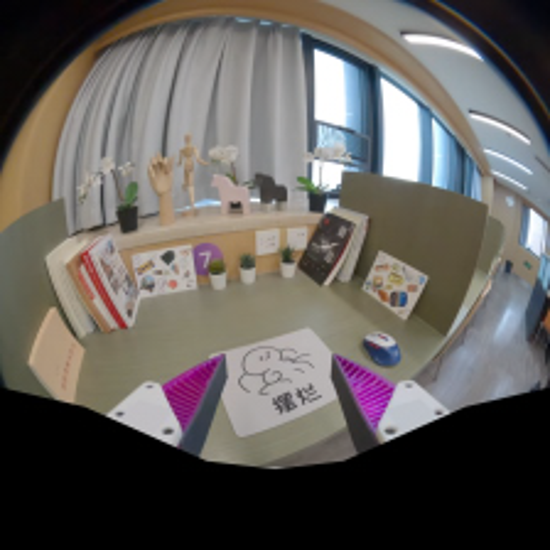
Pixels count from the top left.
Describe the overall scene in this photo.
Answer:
A green desk with partitions holds books, small potted plants, decorated cards and a mat with a cartoon drawing. A ledge behind it carries orchids and figurines in front of grey curtains and tall windows. Two gripper fingers reach in from the bottom of the view.
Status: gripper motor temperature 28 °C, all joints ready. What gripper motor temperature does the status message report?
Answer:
28 °C
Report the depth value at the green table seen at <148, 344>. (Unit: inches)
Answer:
The depth is 17.6 in.
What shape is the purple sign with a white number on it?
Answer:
The purple sign is round.
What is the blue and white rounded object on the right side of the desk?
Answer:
It is a computer mouse.
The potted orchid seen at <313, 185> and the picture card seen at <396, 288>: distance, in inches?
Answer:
Around 20.0 in, point to point.
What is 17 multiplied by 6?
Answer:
102
